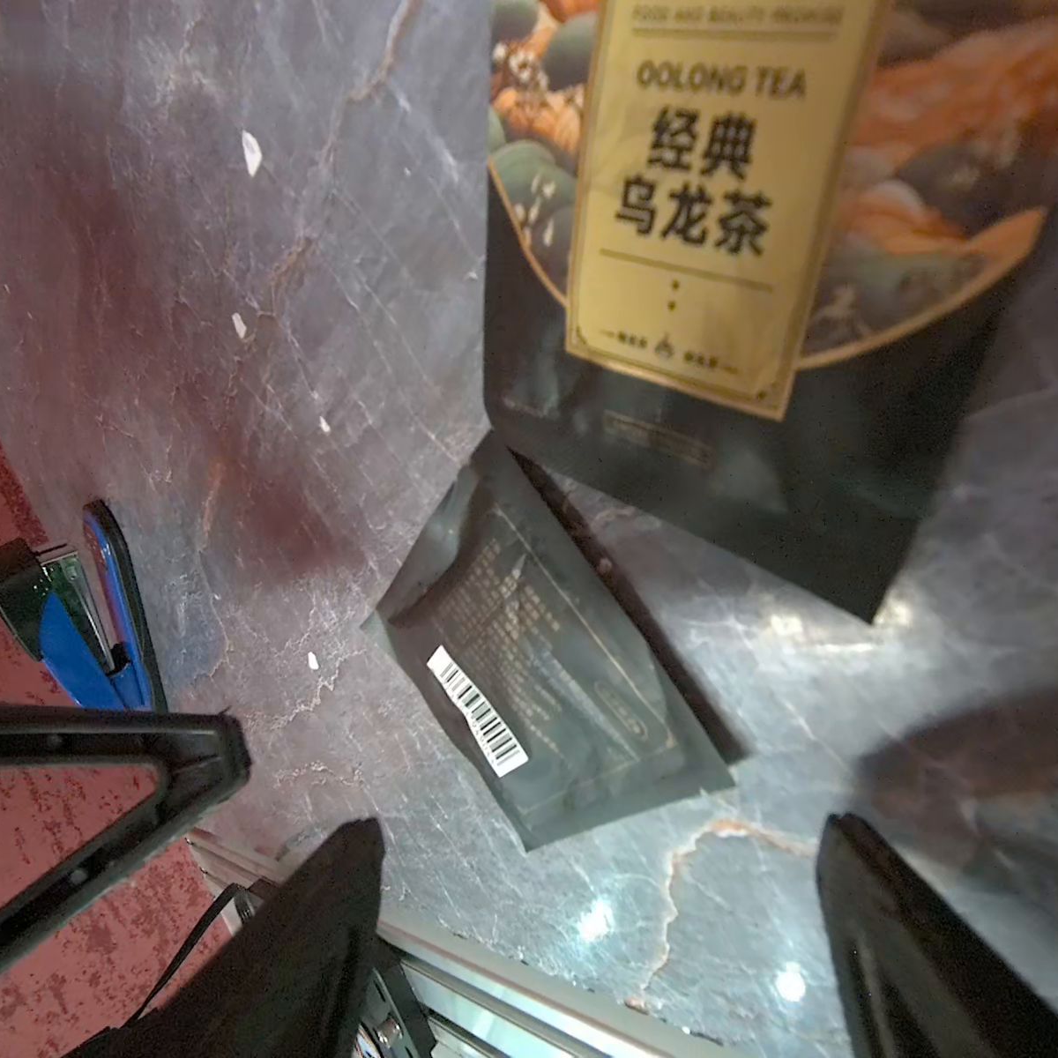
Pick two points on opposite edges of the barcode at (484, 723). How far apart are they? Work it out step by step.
Physical size ≈ 3.7 cm
Endpoints: (437, 648), (514, 769)
Size in the image = √((514 - 437)² + (769 - 648)²) = 143 px
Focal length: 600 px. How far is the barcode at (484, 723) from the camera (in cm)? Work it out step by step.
Depth = focal length × physical size / size in the image = 600 × 3.7 / 143 = 15.5 cm
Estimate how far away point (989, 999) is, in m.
0.061
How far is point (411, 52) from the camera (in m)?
0.106
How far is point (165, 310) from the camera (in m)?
0.205
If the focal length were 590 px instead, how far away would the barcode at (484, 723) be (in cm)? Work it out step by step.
Depth = focal length × physical size / size in the image = 590 × 3.7 / 143 = 15.3 cm
